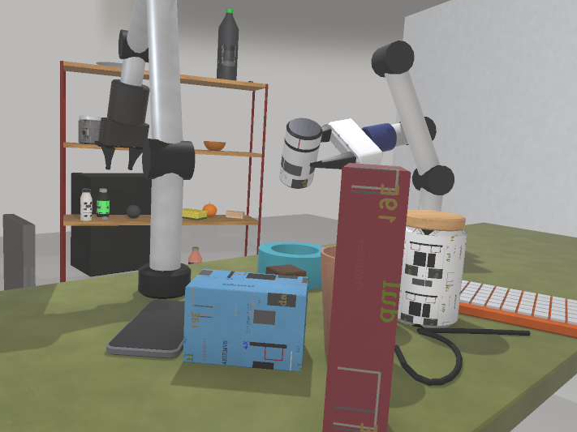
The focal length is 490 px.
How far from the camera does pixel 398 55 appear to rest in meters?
0.90

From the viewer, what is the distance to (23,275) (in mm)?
2551

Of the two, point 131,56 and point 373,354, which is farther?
point 131,56

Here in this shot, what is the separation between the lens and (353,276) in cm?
29.8

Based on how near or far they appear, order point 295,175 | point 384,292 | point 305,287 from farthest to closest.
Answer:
1. point 295,175
2. point 305,287
3. point 384,292

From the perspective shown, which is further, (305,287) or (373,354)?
(305,287)

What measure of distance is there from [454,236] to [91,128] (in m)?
1.68

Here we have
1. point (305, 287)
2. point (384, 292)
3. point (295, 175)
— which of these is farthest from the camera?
point (295, 175)

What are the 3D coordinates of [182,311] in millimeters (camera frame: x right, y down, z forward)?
(-125, 112, 579)

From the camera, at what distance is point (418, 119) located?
0.94 meters

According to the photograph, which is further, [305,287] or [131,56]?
[131,56]

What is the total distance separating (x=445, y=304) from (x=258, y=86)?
1672mm

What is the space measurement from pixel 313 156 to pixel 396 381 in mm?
512

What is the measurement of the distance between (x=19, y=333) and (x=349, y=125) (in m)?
0.68

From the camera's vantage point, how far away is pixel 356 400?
12.12 inches

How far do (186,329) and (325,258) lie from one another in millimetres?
148

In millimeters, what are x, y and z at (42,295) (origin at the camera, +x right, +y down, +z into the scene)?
(-314, 102, 633)

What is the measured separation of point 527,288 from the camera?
0.80m

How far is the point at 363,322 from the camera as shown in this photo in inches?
11.83

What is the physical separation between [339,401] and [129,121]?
30.53 inches

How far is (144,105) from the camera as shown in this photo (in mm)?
951

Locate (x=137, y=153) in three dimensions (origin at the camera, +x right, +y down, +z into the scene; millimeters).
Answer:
(-307, -127, 1001)

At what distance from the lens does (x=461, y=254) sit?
0.58 m
